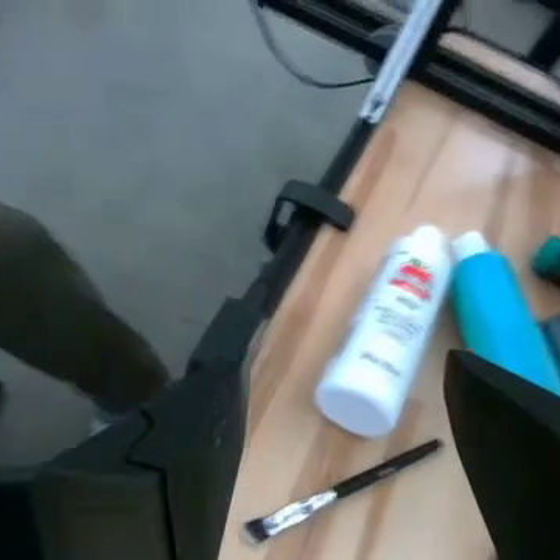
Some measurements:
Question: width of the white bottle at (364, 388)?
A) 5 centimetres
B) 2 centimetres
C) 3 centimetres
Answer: A)

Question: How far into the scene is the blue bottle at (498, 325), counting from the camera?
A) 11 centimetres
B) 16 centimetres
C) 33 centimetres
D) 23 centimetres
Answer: C)

